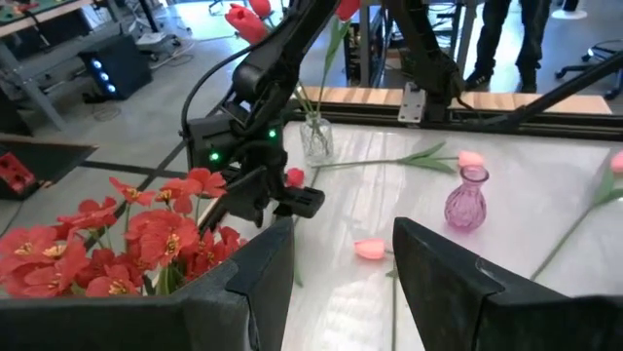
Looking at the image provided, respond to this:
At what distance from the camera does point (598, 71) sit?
539 millimetres

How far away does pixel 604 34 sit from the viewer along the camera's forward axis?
8.910ft

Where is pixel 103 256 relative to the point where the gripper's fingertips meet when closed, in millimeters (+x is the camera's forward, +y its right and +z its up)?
(102, -153, -34)

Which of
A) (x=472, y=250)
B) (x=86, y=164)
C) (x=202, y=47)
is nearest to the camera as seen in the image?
(x=472, y=250)

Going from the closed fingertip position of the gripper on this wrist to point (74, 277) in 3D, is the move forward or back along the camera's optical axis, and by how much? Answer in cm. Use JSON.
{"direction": "forward", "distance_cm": 9.0}

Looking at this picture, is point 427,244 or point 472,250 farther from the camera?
point 472,250

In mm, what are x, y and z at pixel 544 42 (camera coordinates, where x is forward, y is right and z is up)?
(2761, 2035, 1204)

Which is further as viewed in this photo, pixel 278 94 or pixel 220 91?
pixel 220 91

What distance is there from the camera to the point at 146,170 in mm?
2190

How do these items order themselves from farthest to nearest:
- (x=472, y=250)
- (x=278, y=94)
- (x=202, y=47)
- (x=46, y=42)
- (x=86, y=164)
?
(x=202, y=47) > (x=46, y=42) > (x=86, y=164) > (x=472, y=250) > (x=278, y=94)

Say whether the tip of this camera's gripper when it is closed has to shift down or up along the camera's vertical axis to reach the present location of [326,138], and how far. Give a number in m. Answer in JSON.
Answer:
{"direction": "up", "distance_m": 0.099}

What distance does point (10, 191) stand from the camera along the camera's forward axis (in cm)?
208.1

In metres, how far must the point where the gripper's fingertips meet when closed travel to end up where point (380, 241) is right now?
0.386

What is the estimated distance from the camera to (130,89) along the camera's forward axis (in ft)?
10.666

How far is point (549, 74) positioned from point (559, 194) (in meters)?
2.411

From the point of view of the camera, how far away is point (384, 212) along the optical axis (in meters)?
0.551

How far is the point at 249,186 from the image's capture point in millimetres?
433

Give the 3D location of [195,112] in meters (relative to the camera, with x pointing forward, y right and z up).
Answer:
(2.747, -1.044, 0.575)

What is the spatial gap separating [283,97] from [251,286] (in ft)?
1.206

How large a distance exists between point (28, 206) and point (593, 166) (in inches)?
111.35

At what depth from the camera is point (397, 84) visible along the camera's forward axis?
2286 mm

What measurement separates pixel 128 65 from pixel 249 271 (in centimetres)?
383.2

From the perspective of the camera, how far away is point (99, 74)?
303.3cm

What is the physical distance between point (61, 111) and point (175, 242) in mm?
3883

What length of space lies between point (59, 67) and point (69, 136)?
2.760 ft

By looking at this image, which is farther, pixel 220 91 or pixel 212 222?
pixel 220 91

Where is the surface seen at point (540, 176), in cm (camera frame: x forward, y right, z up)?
(56.2, 40.7, 0.3)
